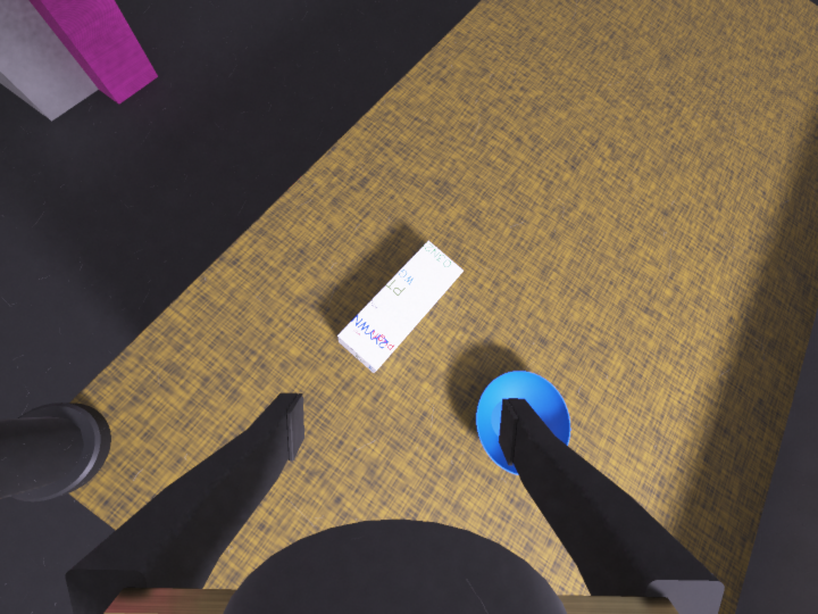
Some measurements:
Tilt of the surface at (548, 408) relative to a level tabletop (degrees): 47
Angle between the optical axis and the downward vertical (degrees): 18
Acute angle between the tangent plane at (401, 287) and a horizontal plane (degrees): 0
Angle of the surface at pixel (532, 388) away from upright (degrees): 42
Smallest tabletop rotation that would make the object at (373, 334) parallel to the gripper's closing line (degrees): 51
